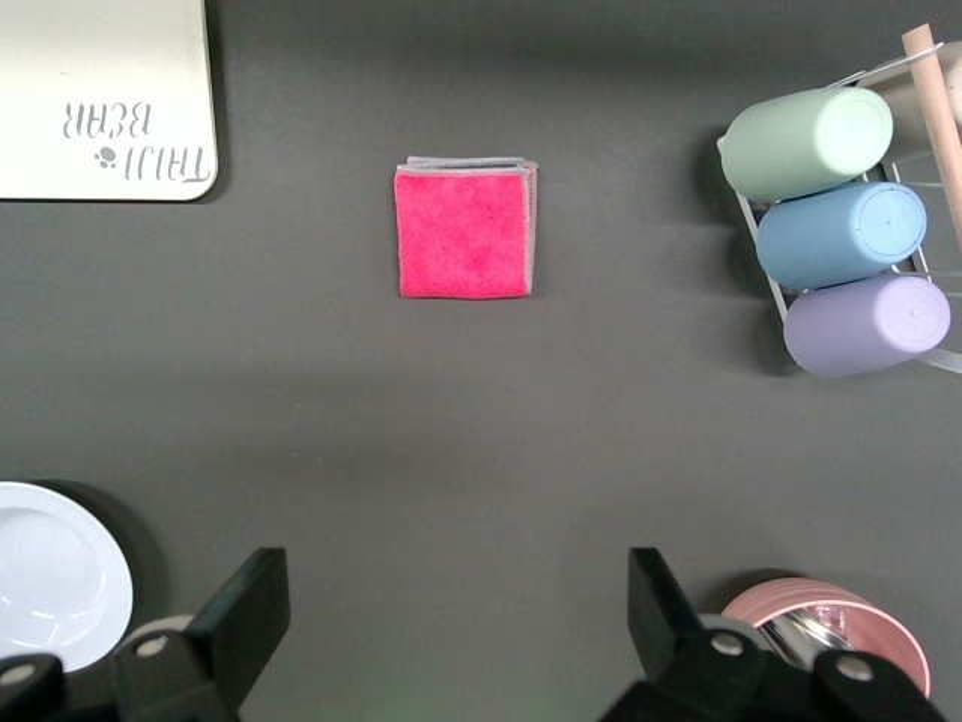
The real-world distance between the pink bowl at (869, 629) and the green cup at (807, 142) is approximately 47.0 cm.
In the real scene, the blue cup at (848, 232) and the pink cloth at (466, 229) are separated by 29.2 cm, point to point.
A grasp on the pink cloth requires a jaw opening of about 12.0 cm.
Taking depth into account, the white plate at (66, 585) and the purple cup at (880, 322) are 80.3 cm apart.
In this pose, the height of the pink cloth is 2.0 cm.
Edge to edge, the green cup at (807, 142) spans 6.7 cm.
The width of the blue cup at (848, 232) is 6.6 cm.
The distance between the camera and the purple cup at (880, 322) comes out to 39.8 cm.
